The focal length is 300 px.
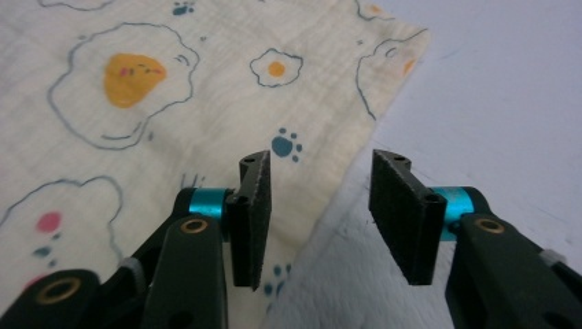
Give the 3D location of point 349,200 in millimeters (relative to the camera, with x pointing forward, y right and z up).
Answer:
(122, 24, -15)

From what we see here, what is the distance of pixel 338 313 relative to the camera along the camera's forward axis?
10.0 centimetres

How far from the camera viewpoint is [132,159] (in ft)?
0.422

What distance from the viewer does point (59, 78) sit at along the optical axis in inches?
6.02

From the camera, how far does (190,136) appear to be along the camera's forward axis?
13.6 cm

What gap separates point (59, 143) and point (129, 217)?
0.175 ft

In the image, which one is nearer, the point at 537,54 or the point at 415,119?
the point at 415,119

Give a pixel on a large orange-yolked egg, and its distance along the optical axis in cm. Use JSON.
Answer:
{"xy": [131, 78], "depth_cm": 15.5}

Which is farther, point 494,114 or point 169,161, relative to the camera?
point 494,114

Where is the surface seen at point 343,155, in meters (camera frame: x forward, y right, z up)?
(0.134, 0.024, 0.004)

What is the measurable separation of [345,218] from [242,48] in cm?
11.3

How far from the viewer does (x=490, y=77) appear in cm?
16.4

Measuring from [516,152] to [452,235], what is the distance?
0.093 m

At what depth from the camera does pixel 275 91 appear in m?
0.153

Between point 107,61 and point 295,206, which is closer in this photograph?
point 295,206

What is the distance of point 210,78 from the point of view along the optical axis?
0.512 ft

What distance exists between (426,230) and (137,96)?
142 mm

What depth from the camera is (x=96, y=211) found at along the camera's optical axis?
11.6 centimetres
